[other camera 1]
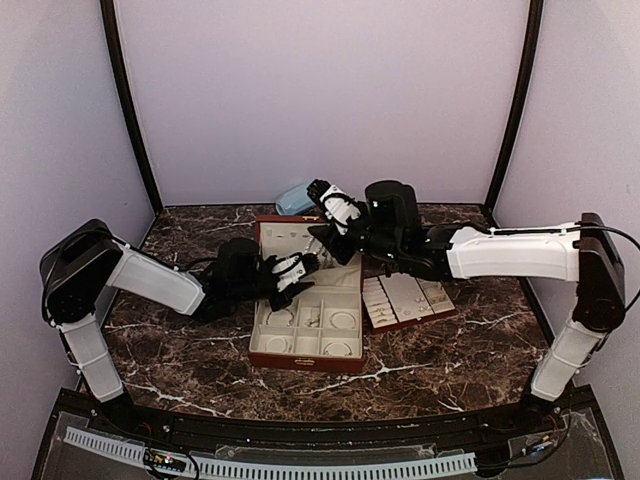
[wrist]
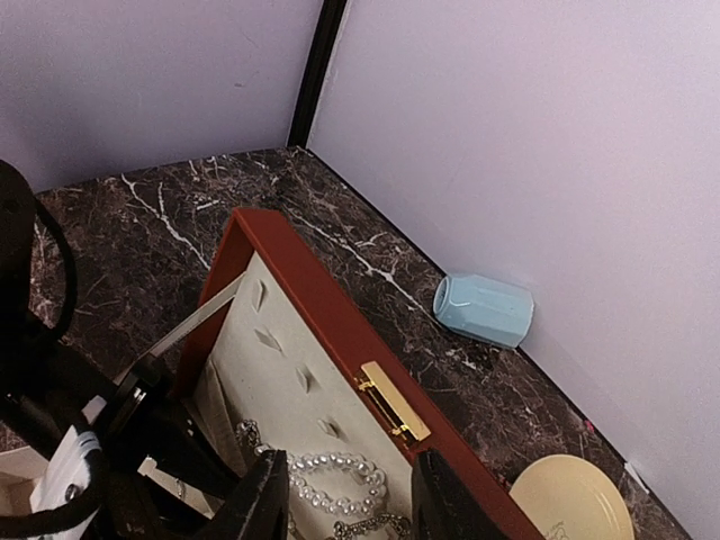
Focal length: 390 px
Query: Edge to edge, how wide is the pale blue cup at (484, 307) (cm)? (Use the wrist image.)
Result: ~7.6 cm
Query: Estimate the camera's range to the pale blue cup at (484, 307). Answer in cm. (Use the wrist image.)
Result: ~43.3 cm
